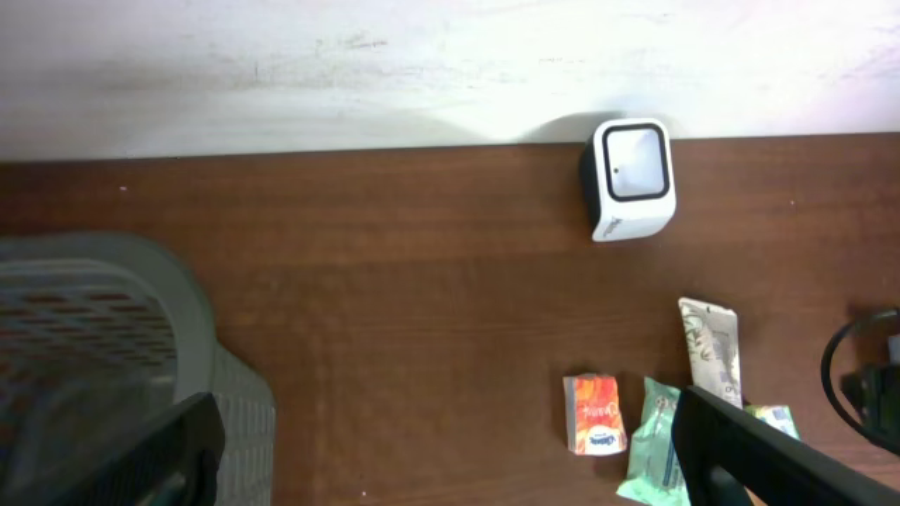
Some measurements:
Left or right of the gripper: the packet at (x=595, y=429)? The packet at (x=595, y=429) is positioned to the gripper's right.
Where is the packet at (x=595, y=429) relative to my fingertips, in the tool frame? Measured from the fingertips in the tool frame, the packet at (x=595, y=429) lies 14.8 cm to the right, 28.9 cm down and 26.4 cm forward.
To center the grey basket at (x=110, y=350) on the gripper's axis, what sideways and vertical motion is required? The in-plane displacement from the gripper axis to the grey basket at (x=110, y=350) amounts to 29.0 cm to the left and 17.3 cm down.
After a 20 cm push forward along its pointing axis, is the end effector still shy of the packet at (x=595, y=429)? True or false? True
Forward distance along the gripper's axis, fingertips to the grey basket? In the gripper's forward direction, the gap from the tips to the grey basket measures 23.9 cm.
